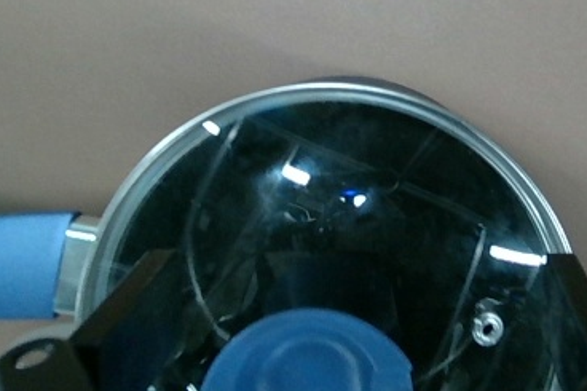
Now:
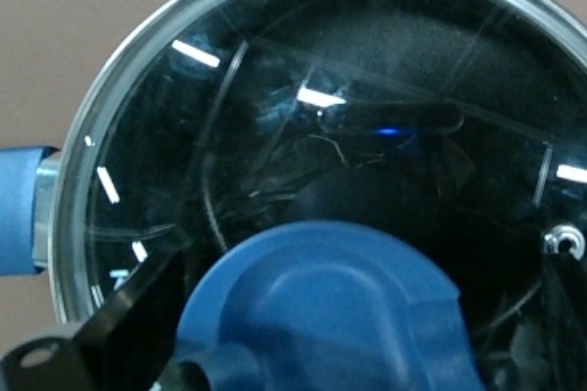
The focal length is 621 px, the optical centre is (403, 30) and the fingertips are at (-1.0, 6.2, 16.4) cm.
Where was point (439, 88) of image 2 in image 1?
[396, 170]
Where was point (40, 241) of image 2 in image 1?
[65, 291]
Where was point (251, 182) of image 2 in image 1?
[242, 242]
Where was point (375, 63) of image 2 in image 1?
[346, 148]
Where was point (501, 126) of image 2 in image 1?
[443, 207]
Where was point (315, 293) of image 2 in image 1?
[305, 359]
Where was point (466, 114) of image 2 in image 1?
[414, 195]
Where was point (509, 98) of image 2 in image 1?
[450, 185]
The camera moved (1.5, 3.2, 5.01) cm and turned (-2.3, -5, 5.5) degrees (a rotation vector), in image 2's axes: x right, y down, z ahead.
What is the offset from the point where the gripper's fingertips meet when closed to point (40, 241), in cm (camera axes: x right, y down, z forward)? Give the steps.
Match in image 1: (65, 291)
Lens distortion: small
Without the rotation = (65, 291) rotated by (2.3, 5, -5.5) degrees = (160, 279)
Shift in x = 160 - 40 = 120 px
Pixels from centre = 160 - 403 = -243 px
Depth = (focal length × move right - pixels from centre × move ahead) / shift = (621 × 1.5 - (-243) × 5.01) / 120 = (931.5 - (-1217.43)) / 120 = 2148.93 / 120 = 17.9 cm
Right of the camera ≈ -10.6 cm
Down from the camera ≈ 6.2 cm
Offset = (right, down, depth) - fingertips = (-10.6, 6.2, 17.9) - (-1.0, 6.2, 16.4) = (-9.6, 0.0, 1.5) cm
Between the fingers? no
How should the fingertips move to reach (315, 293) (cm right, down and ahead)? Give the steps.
Match in image 1: (305, 359)
Lens distortion: small
Without the rotation = (305, 359) rotated by (2.3, 5, -5.5) degrees = (391, 330)
Shift in x = 391 - 315 = 76 px
Pixels from centre = 391 - 403 = -12 px
Depth = (focal length × move right - pixels from centre × move ahead) / shift = (621 × 1.5 - (-12) × 5.01) / 76 = (931.5 - (-60.12)) / 76 = 991.62 / 76 = 13.0 cm
Right of the camera = (x - centre x) × depth / focal length = (315 - 403) × 13.0 / 621 = -1.8 cm
Down from the camera = (y - centre y) × depth / focal length = (293 - 30) × 13.0 / 621 = 5.5 cm
Offset = (right, down, depth) - fingertips = (-1.8, 5.5, 13.0) - (-1.0, 6.2, 16.4) = (-0.8, -0.7, -3.4) cm
Between the fingers? maybe
